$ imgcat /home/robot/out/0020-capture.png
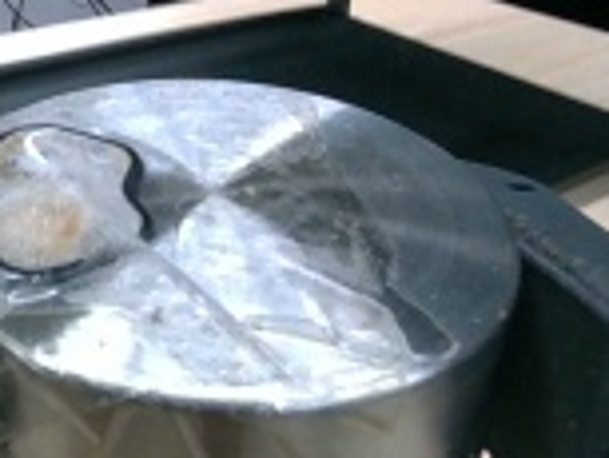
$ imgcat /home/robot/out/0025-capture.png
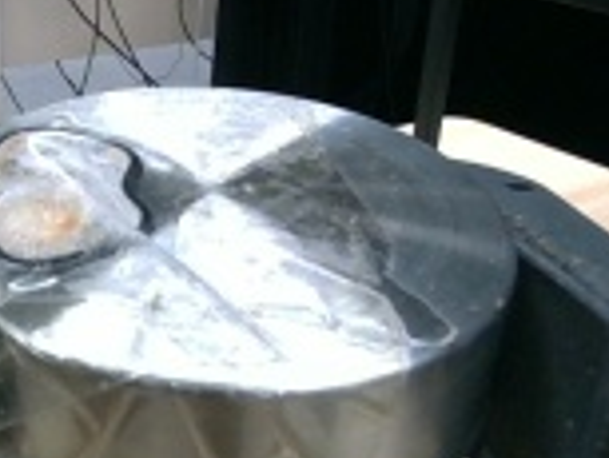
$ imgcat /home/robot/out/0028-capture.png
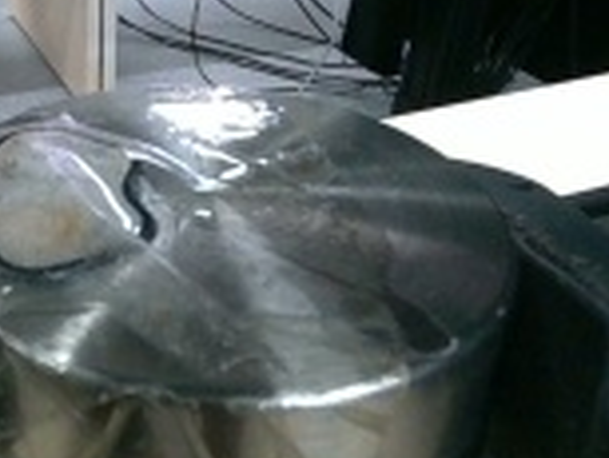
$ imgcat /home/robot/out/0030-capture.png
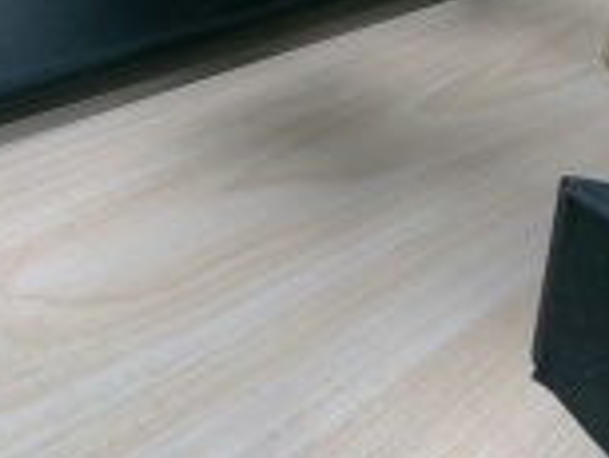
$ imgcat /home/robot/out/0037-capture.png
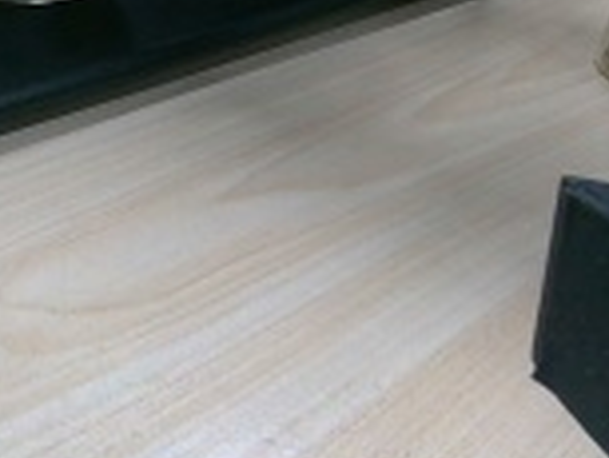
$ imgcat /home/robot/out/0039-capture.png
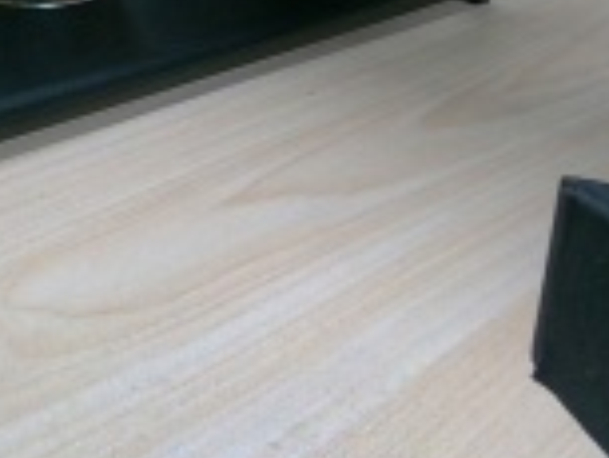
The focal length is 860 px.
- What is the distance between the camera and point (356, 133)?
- 11.0 inches
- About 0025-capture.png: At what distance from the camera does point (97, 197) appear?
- 3.4 inches
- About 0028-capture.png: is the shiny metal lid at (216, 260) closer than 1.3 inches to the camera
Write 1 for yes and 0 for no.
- 0
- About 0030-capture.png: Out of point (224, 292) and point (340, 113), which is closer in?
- point (224, 292)
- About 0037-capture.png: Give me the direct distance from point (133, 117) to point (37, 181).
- 1.8 inches
